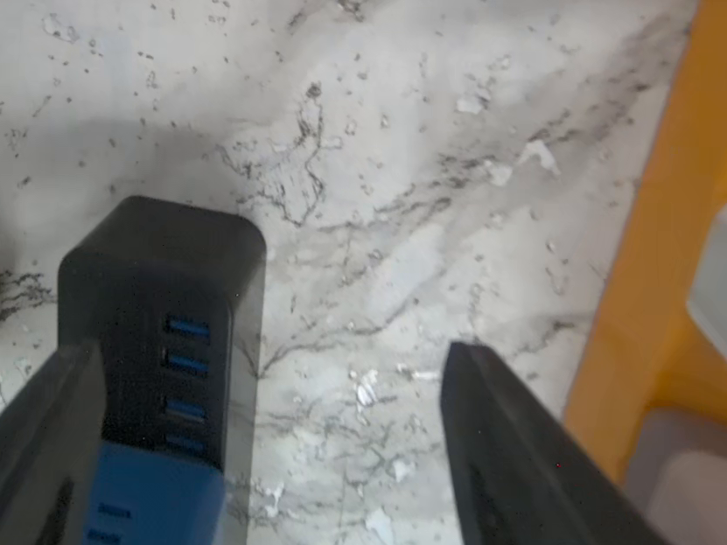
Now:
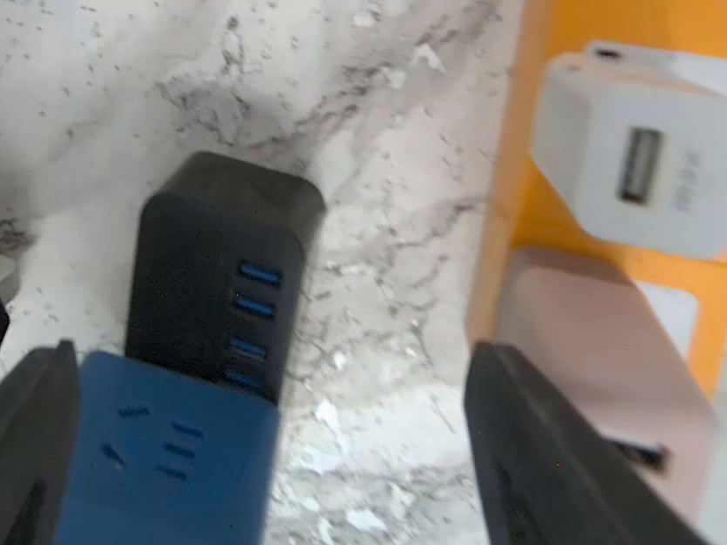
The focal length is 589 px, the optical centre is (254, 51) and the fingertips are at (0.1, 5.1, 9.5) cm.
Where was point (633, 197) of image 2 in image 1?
out of view
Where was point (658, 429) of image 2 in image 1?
out of view
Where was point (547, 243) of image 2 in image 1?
[698, 410]
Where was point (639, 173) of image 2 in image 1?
out of view
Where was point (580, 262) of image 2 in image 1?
out of view
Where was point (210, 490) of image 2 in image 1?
out of view
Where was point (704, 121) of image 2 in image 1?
out of view
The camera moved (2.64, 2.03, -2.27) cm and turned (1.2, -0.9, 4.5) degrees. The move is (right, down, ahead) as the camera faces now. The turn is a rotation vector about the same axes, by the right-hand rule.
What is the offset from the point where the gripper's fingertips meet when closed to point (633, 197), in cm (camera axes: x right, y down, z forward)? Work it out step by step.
Same point in image 1: out of view, so can't triangulate
Depth ≈ 10.1 cm
Right of the camera ≈ 6.5 cm
Down from the camera ≈ 2.3 cm
Offset = (right, down, depth) - fingertips = (6.5, 2.3, 10.1) - (0.1, 5.1, 9.5) = (6.4, -2.8, 0.6) cm
Between the fingers? no
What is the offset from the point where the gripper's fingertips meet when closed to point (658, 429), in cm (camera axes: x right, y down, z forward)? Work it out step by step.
Same point in image 1: out of view, so can't triangulate
Depth ≈ 9.4 cm
Right of the camera ≈ 6.5 cm
Down from the camera ≈ 5.6 cm
Offset = (right, down, depth) - fingertips = (6.5, 5.6, 9.4) - (0.1, 5.1, 9.5) = (6.4, 0.5, -0.1) cm
Between the fingers? no
